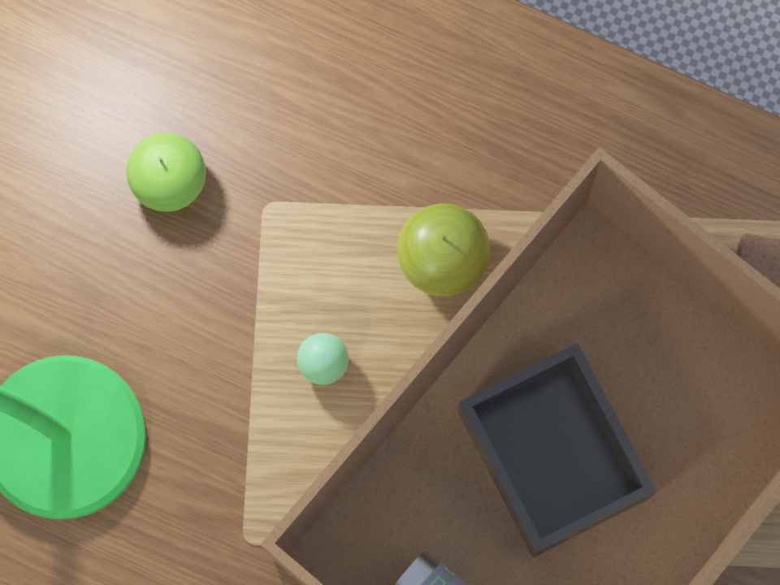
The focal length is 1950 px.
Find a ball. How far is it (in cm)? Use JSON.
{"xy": [322, 358], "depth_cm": 147.9}
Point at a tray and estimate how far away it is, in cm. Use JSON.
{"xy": [556, 450], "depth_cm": 149.4}
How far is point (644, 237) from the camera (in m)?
1.510
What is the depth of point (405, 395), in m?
1.416
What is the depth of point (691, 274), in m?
1.502
